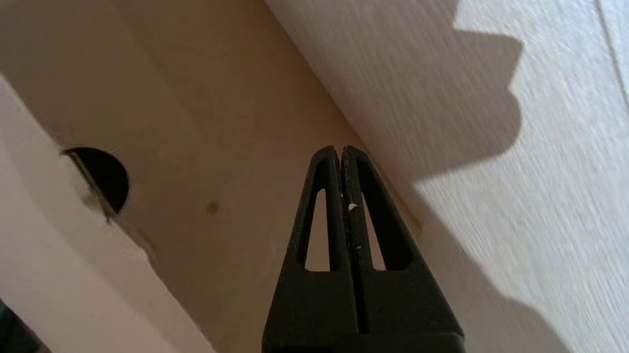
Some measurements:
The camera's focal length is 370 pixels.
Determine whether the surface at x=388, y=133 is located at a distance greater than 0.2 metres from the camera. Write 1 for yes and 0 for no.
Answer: 1
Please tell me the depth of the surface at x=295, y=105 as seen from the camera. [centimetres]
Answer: About 20.5 centimetres
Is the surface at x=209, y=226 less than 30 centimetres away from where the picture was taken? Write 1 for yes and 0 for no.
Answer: 1
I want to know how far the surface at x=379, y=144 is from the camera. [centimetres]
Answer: About 24.6 centimetres
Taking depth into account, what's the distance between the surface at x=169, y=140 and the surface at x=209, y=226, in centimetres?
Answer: About 3.7 centimetres
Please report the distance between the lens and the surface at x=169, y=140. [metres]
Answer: About 0.144 metres
